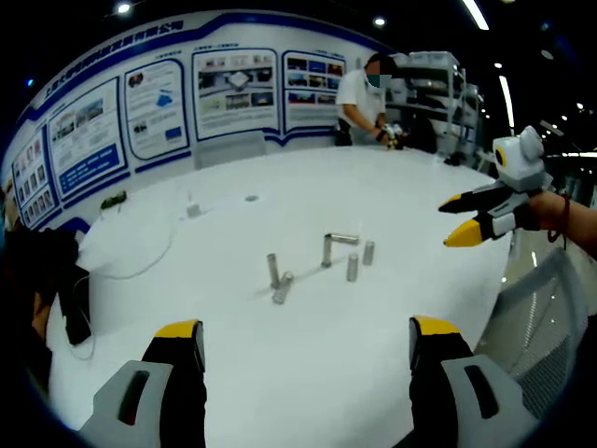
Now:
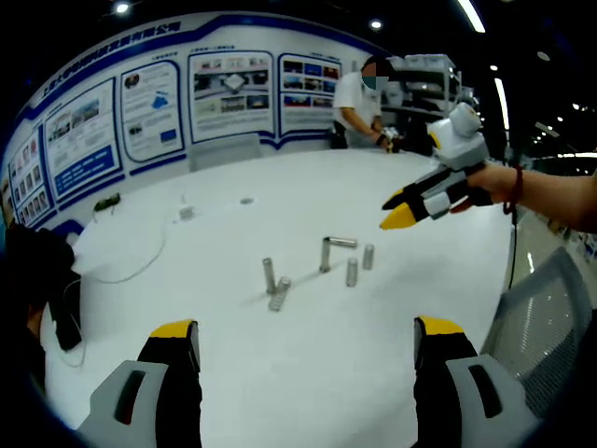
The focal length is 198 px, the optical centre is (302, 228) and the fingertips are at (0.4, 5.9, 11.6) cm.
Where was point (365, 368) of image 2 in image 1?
[364, 362]
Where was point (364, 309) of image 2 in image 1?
[364, 303]
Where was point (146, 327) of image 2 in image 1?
[154, 321]
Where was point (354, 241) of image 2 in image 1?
[356, 238]
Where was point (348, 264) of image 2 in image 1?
[349, 260]
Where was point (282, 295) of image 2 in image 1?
[285, 289]
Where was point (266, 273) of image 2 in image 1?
[270, 268]
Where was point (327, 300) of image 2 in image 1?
[329, 294]
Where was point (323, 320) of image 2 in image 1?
[324, 313]
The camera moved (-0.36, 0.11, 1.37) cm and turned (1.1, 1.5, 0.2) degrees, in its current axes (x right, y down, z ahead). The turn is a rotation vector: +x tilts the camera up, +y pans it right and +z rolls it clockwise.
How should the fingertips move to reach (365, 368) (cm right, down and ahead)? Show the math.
In image 1: (364, 362)
Lens distortion: too large to triangulate
Depth by eye ≈ 16.6 cm
Right of the camera ≈ 6.7 cm
Down from the camera ≈ 14.9 cm
Offset = (right, down, depth) − fingertips = (6.7, 14.9, 16.6) − (0.4, 5.9, 11.6) = (6.3, 9.0, 5.0) cm
Is that point where the fingertips would close? no
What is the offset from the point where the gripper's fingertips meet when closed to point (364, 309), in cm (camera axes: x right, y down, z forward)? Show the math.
In image 1: (364, 303)
Lens distortion: small
With the camera's turn undone = (364, 303) rotated by (-1.1, -1.5, -0.2) degrees = (359, 307)
Disparity in x = 359 − 364 = -5 px, too small to triangulate
Depth by eye ≈ 23.7 cm
Right of the camera ≈ 8.1 cm
Down from the camera ≈ 10.6 cm
Offset = (right, down, depth) − fingertips = (8.1, 10.6, 23.7) − (0.4, 5.9, 11.6) = (7.7, 4.7, 12.1) cm
Is that point where the fingertips would close? no
